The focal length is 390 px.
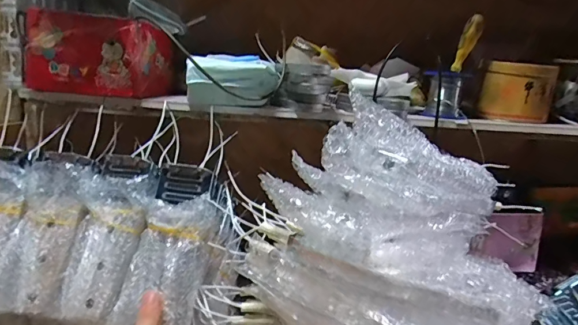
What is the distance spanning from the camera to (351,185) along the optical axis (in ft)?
0.83

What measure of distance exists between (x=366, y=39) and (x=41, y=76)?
0.56m

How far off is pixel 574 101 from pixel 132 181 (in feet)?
2.04

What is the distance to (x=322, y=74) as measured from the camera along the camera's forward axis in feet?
1.49

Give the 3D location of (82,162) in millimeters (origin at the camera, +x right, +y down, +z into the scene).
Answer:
(-224, 0, 427)

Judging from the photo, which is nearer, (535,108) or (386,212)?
(386,212)

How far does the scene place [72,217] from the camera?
412 mm

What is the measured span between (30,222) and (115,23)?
23.2cm

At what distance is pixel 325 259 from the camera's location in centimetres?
26.2

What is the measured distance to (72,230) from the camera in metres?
0.41

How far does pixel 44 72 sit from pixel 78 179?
13.3 cm

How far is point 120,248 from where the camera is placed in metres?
0.39

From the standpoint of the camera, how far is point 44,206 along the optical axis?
41.9cm

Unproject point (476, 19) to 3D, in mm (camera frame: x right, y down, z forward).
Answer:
(239, -183, 496)

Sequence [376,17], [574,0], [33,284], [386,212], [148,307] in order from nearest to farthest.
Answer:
[386,212] < [148,307] < [33,284] < [574,0] < [376,17]

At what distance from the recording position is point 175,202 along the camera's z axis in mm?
402

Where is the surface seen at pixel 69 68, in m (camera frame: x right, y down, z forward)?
(-0.247, -0.106, 0.444)

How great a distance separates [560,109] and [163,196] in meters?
0.59

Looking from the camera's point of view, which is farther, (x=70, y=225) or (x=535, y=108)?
(x=535, y=108)

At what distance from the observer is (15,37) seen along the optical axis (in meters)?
0.44

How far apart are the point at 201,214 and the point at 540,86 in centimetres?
45.7

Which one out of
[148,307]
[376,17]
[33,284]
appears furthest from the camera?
[376,17]

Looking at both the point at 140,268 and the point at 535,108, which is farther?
the point at 535,108
